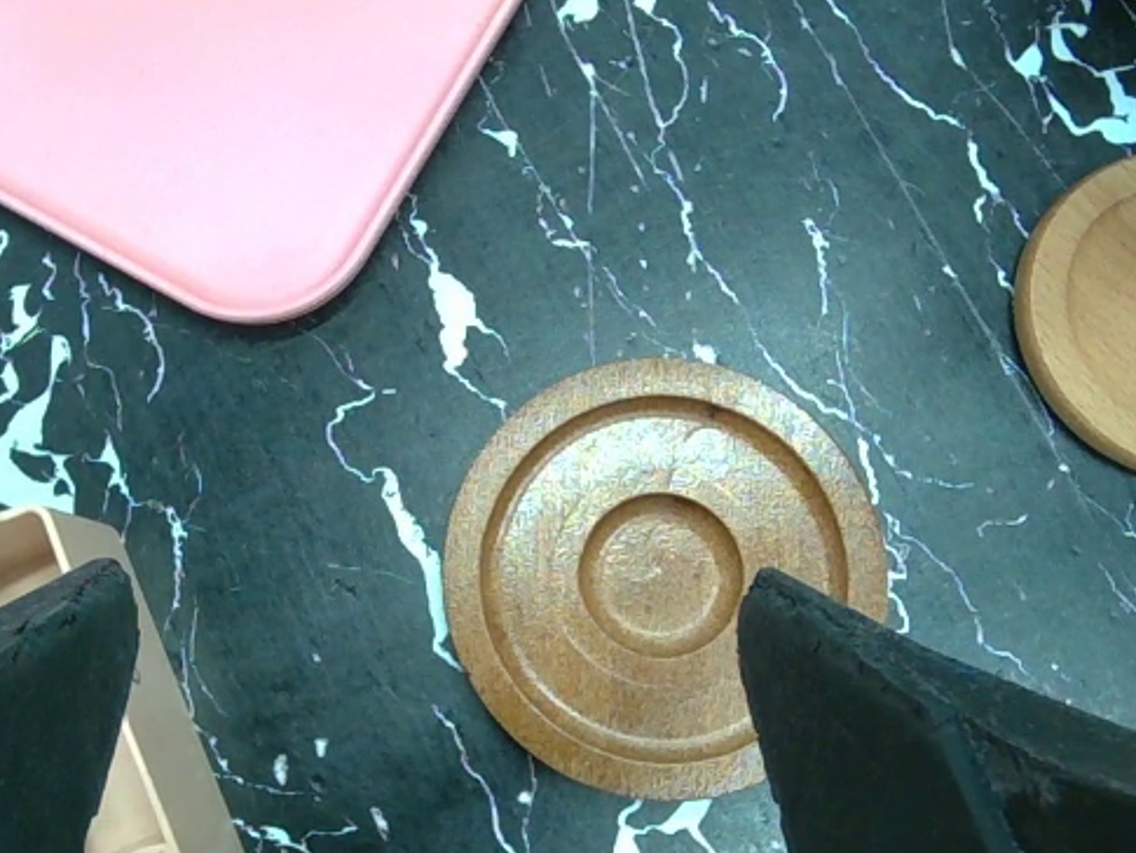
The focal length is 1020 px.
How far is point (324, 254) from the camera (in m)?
0.28
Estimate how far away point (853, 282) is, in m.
0.27
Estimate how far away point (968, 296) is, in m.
0.27
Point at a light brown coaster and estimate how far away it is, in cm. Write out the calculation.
Position in the image: (657, 481)
Opposite edges: (524, 744), (782, 399)
Span in the image = √((782 - 524)² + (744 - 399)²) = 431 px
Physical span ≈ 10.8 cm
Depth = focal length · physical span / span in the image = 1020 · 10.8 / 431 = 25.6 cm
